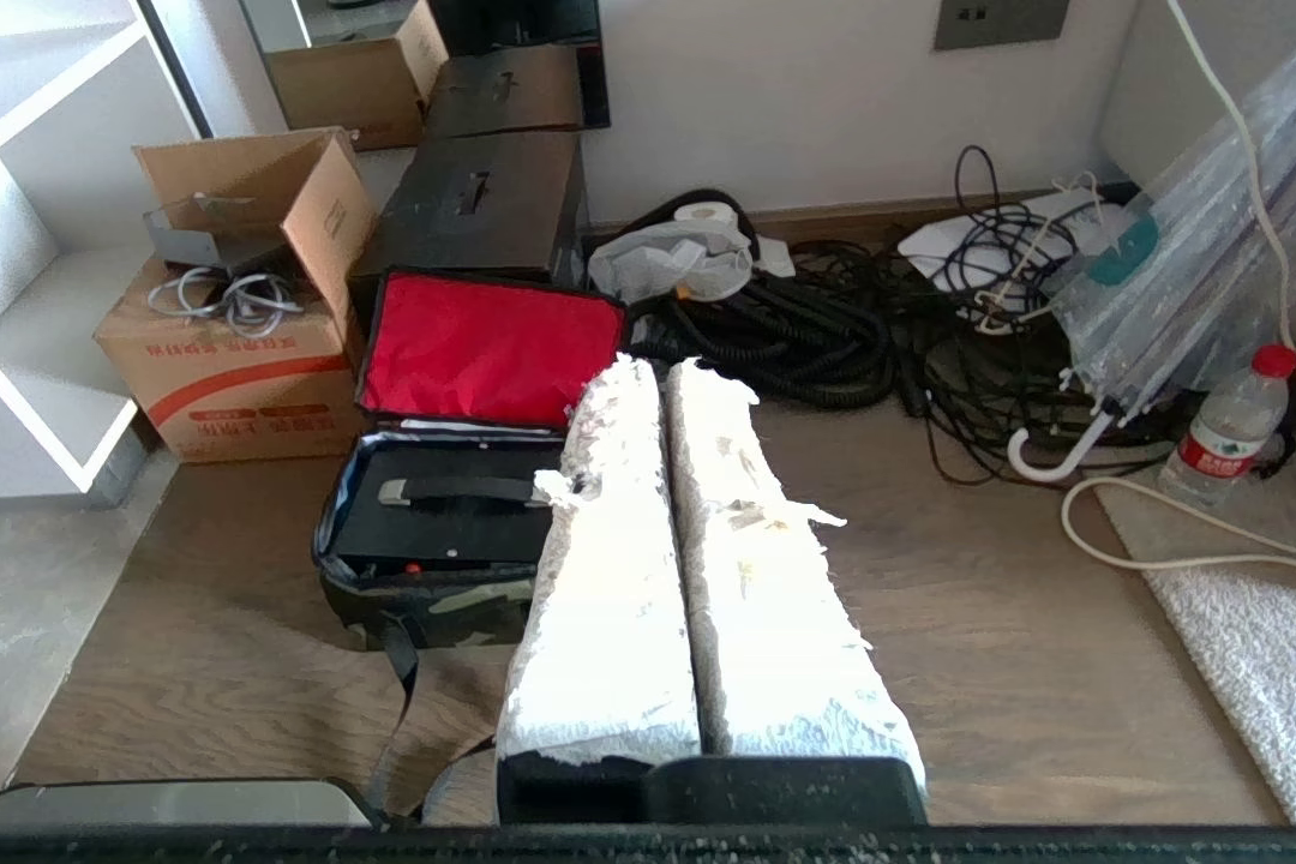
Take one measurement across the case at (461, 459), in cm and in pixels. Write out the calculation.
True span ~ 41.8 cm
Opposite edges: (413, 644), (509, 282)
Span in the image = sqrt((509 - 413)**2 + (644 - 282)**2) = 375 px
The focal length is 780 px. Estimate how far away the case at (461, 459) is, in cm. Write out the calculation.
Distance = focal length * true span / span in the image = 780 * 41.8 / 375 = 86.9 cm
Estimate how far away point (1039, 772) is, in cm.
70.1
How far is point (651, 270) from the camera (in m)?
1.111
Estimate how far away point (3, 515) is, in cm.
107.9
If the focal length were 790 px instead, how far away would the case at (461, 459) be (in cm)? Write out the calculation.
Distance = focal length * true span / span in the image = 790 * 41.8 / 375 = 88.1 cm
